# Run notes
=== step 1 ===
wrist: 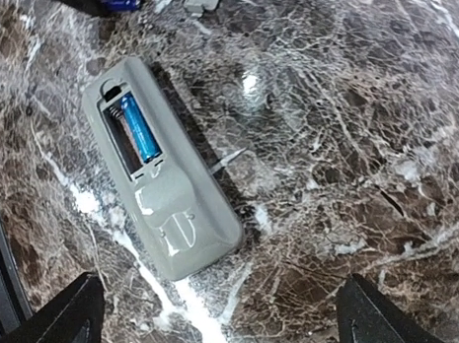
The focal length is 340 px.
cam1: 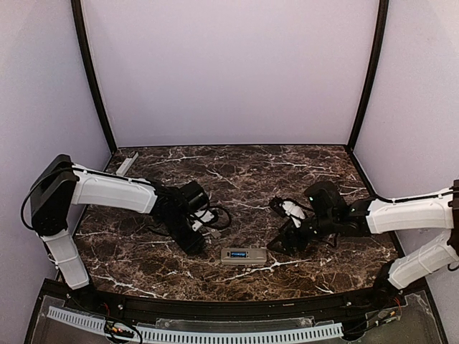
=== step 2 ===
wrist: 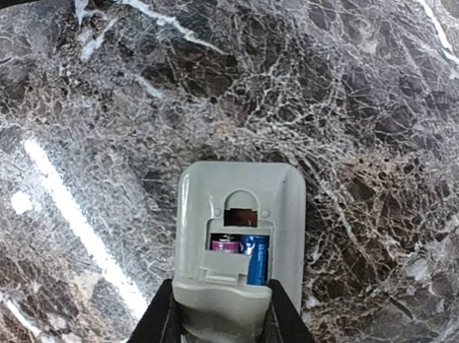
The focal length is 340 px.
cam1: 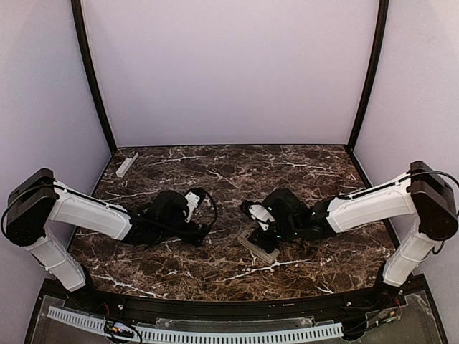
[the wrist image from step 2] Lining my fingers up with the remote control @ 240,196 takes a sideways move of 0.007 m to the right.
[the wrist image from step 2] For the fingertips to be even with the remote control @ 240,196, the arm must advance 0.035 m.
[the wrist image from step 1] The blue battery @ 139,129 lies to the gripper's left.
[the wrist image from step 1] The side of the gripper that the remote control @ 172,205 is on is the left.
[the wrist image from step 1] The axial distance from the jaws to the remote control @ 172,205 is 0.064 m.
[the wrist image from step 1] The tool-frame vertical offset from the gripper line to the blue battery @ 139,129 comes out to 0.006 m up.
